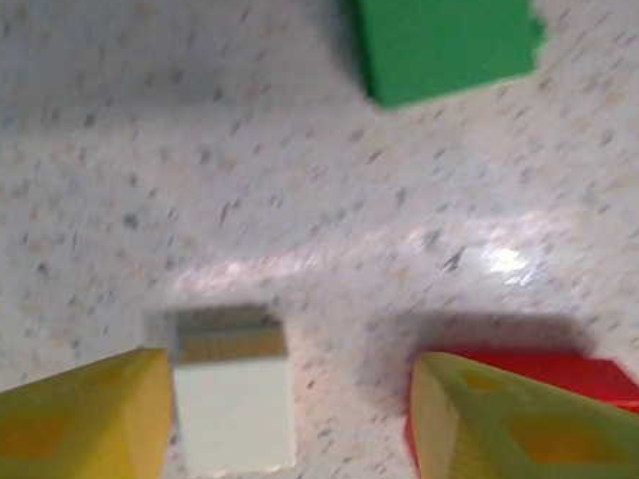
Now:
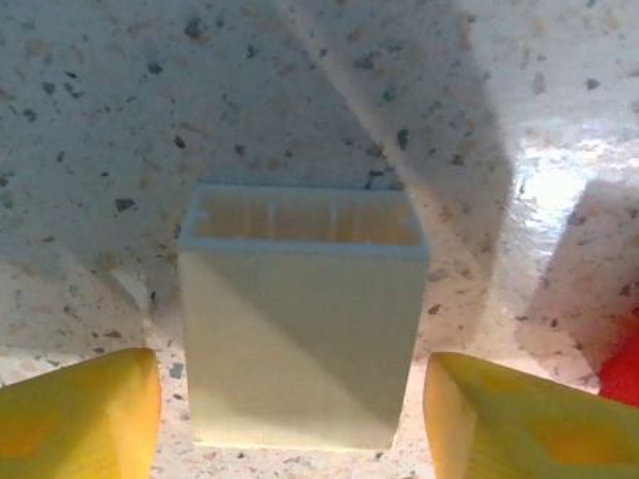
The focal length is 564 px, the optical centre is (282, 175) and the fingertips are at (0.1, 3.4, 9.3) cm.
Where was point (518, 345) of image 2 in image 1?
[361, 398]
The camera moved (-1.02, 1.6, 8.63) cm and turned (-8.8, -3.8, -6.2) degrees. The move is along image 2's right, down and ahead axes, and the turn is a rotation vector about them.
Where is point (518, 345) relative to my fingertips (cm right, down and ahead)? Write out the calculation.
Match in image 1: (361, 398)
Lens distortion: small
Without the rotation = (361, 398) rotated by (8.8, 3.8, 6.2) degrees = (376, 313)
Shift in x = 376 - 518 = -142 px
Pixels from centre = 376 - 282 = 94 px
Depth = (focal length × move right - pixels from centre × move ahead) / shift = (564 × (-1.02) - 94 × 8.63) / (-142) = (-575.28 - 811.22) / (-142) = -1386.5 / (-142) = 9.8 cm
Right of the camera = (x - centre x) × depth / focal length = (518 - 282) × 9.8 / 564 = 4.1 cm
Down from the camera = (y - centre y) × depth / focal length = (345 - 175) × 9.8 / 564 = 3.0 cm
From the fingertips = (right, down, depth) - fingertips = (4.1, 3.0, 9.8) - (0.1, 3.4, 9.3) = (4.0, -0.4, 0.5) cm
If I closed now, would that point be between the fingertips? maybe
